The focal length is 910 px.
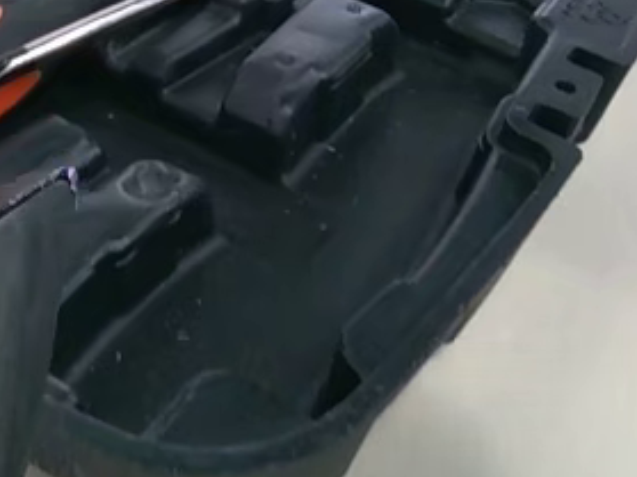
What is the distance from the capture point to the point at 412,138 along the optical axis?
0.20 m

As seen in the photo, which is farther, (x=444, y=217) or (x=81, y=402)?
(x=444, y=217)

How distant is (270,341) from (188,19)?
3.27 inches

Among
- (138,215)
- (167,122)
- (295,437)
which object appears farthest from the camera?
(167,122)

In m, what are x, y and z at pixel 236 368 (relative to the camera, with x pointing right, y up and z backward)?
(-0.013, -0.021, -0.148)

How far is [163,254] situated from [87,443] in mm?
51

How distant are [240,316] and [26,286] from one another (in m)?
0.07

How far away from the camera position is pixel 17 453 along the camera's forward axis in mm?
84

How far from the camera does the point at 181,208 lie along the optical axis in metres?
0.16

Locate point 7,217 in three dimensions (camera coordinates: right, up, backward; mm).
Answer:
(-29, 2, -84)

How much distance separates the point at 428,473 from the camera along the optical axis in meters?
0.14

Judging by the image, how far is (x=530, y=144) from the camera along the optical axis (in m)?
0.17

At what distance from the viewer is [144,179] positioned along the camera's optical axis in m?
0.16

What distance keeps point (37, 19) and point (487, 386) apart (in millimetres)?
115

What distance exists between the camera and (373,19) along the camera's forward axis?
203 millimetres

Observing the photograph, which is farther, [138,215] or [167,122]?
[167,122]

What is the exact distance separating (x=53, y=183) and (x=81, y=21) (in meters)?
0.10

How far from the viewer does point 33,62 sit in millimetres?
177

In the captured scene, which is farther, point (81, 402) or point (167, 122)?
point (167, 122)

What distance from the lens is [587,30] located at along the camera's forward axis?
0.678ft

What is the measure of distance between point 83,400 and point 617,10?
155mm

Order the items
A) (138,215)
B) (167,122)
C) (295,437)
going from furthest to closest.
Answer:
(167,122), (138,215), (295,437)

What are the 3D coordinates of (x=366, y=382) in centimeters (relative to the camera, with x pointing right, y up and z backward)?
(0.6, -1.9, -12.5)
